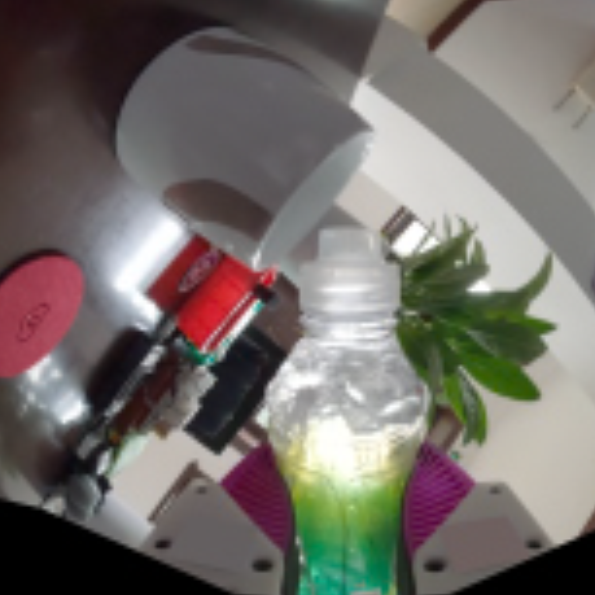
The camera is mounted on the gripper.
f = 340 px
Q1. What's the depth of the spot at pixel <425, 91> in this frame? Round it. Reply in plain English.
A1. In camera coordinates, the spot at pixel <425, 91> has a depth of 0.96 metres.

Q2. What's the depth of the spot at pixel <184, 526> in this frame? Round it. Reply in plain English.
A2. In camera coordinates, the spot at pixel <184, 526> has a depth of 0.07 metres.

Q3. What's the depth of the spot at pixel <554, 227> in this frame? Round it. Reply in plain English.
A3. In camera coordinates, the spot at pixel <554, 227> has a depth of 0.91 metres.

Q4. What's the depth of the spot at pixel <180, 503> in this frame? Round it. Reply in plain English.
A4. In camera coordinates, the spot at pixel <180, 503> has a depth of 0.09 metres.

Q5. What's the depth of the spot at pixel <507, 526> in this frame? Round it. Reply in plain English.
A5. In camera coordinates, the spot at pixel <507, 526> has a depth of 0.06 metres.

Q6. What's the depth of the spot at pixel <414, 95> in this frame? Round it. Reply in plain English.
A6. In camera coordinates, the spot at pixel <414, 95> has a depth of 0.95 metres.

